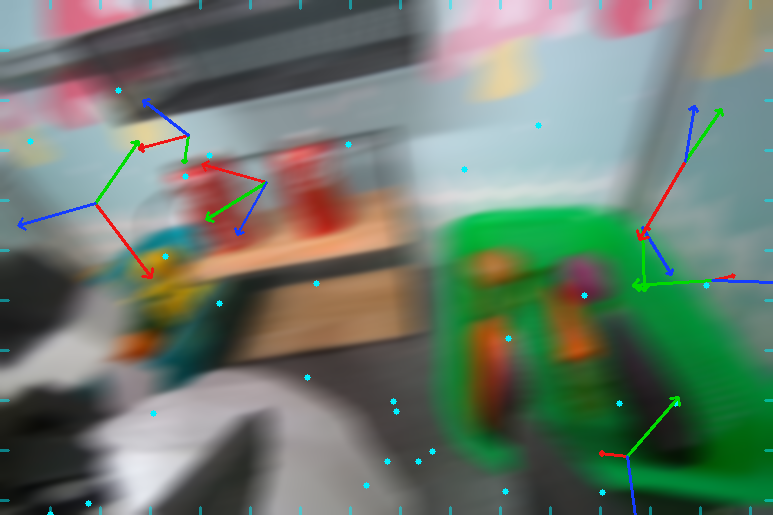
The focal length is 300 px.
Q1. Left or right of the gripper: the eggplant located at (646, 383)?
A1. Right

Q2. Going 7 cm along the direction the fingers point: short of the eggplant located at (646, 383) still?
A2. Yep

